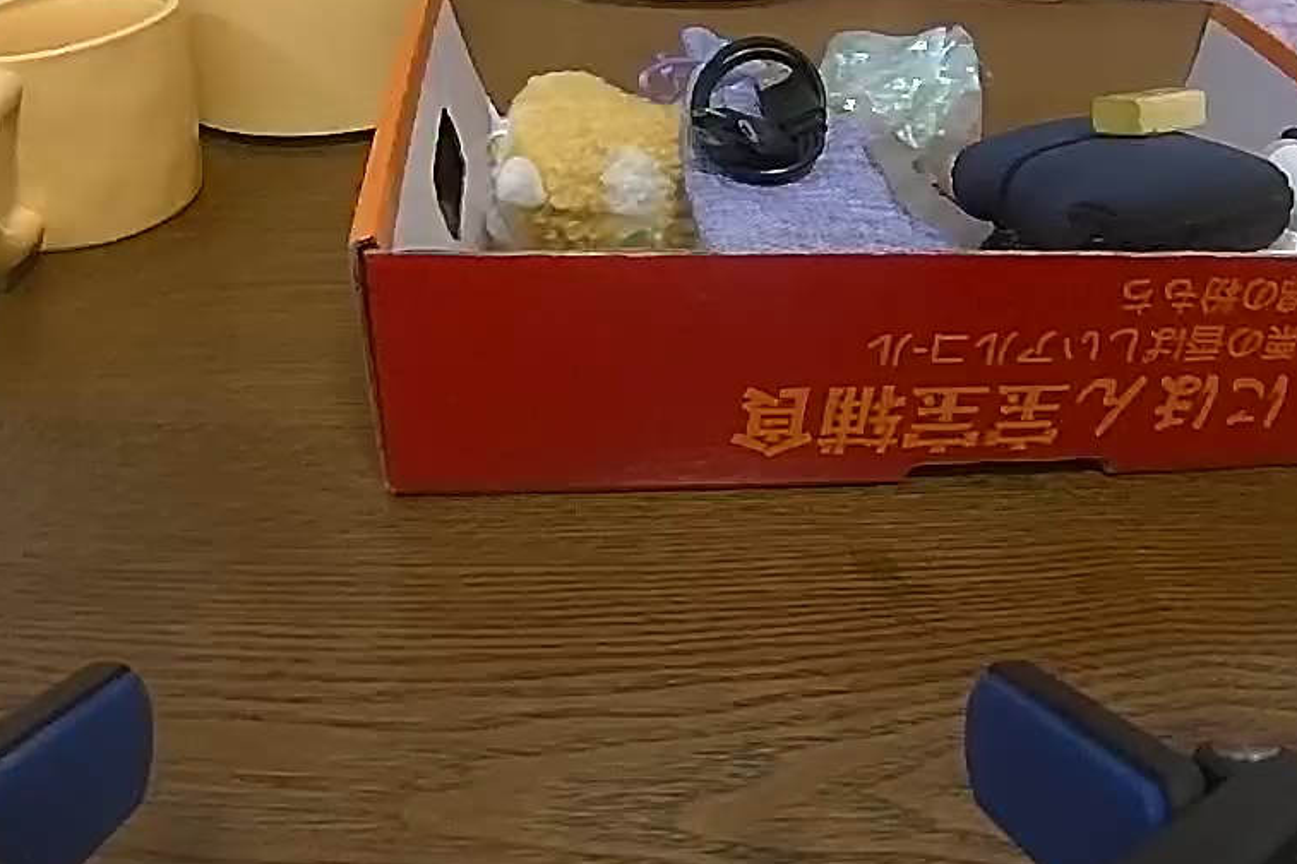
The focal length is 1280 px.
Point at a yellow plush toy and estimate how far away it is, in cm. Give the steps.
Location: (588, 167)
Opposite edges: (496, 162), (682, 162)
Apparent size = 682 - 496 = 186 px
Actual size ~ 5.3 cm
Distance = focal length * actual size / apparent size = 1280 * 5.3 / 186 = 36.5 cm
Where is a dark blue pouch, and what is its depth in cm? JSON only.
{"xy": [1128, 187], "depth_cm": 31.1}
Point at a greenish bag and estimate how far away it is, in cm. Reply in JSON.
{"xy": [905, 72], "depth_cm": 43.5}
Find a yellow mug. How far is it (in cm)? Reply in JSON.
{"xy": [65, 124], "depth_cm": 41.3}
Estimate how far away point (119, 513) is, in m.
0.317
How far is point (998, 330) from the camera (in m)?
0.292
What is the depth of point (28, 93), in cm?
40.1
